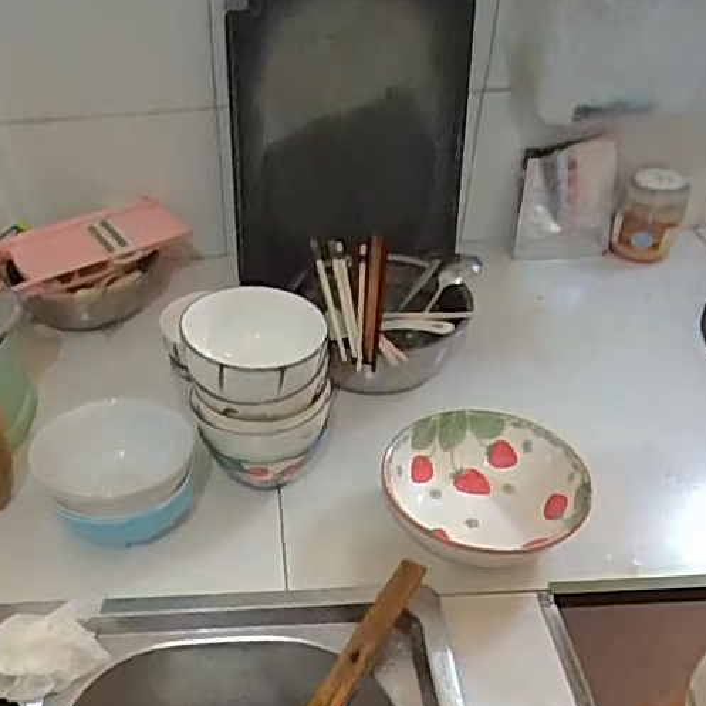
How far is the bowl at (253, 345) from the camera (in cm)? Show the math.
Opposite edges: (179, 337), (328, 337)
Actual span ≈ 13.2 cm
Apparent span = 328 − 179 = 149 px
Focal length ≈ 800 px
Distance from the camera = focal length × actual span / apparent span = 800 × 13.2 / 149 = 70.9 cm
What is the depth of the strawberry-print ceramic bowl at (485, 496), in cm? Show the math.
Opposite edges: (381, 487), (593, 488)
Actual span ≈ 19.3 cm
Apparent span = √((593 − 381)² + (488 − 487)²) = 212 px
Distance from the camera = focal length × actual span / apparent span = 800 × 19.3 / 212 = 72.8 cm
